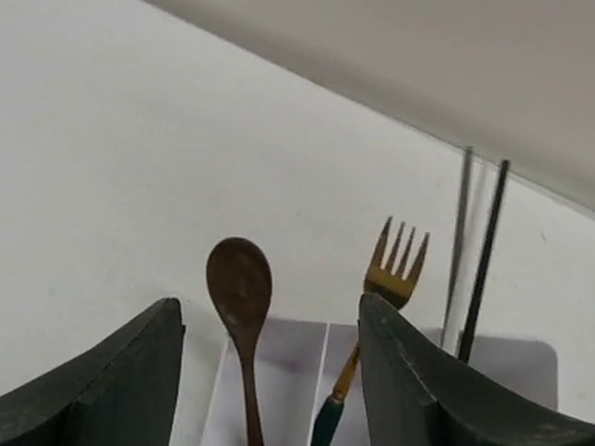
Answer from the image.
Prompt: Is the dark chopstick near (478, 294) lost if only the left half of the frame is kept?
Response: yes

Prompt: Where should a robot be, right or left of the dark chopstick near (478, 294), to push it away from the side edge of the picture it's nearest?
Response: right

